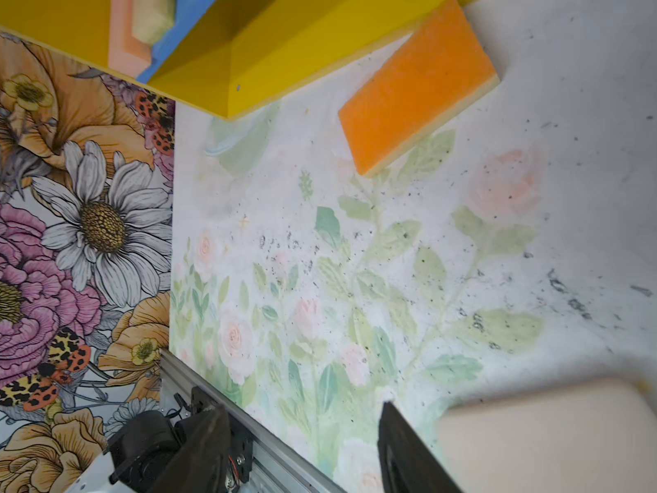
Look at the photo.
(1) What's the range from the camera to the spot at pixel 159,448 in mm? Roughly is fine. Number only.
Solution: 322
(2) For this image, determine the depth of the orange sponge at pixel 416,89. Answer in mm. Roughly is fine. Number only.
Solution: 233
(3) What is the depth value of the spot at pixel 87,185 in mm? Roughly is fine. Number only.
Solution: 545
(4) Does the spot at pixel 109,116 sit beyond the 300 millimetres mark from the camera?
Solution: yes
